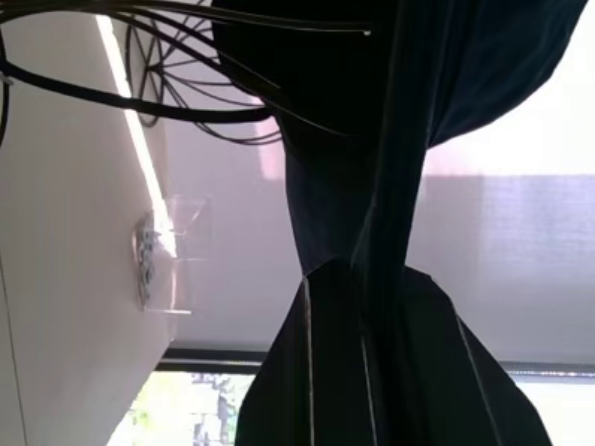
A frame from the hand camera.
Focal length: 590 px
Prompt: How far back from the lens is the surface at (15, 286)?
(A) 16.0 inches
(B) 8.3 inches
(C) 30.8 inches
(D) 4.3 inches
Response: A

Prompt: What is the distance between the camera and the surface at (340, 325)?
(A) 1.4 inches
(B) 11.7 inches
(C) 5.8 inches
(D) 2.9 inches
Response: D

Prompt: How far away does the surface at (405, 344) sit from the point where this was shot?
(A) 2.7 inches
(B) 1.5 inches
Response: A

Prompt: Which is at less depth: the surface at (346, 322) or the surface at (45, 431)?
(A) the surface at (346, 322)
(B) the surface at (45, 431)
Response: A

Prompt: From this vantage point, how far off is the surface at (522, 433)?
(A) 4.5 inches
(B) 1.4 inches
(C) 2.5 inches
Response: C

